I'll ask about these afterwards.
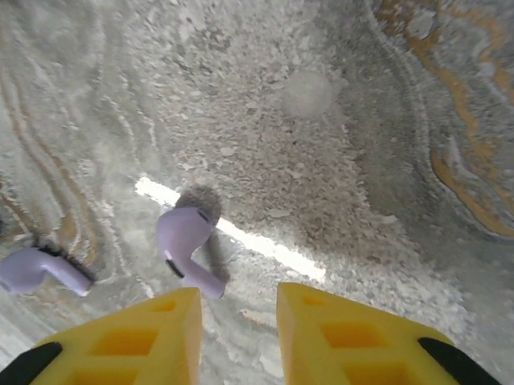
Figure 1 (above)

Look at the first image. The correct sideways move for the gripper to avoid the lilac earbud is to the right.
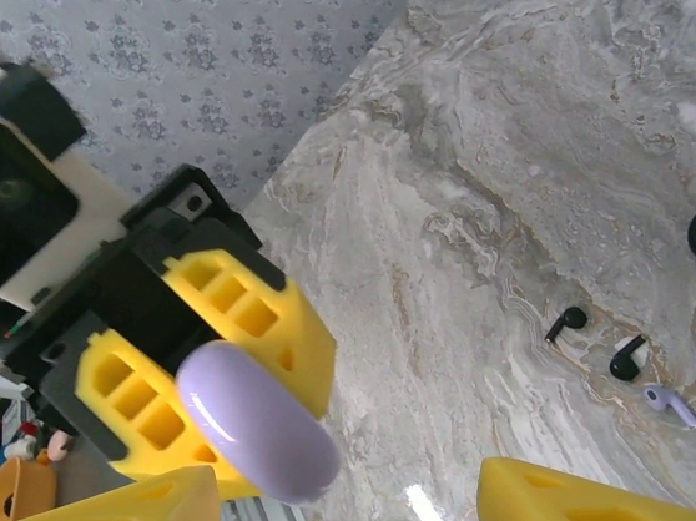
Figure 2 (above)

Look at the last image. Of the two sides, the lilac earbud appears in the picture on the right.
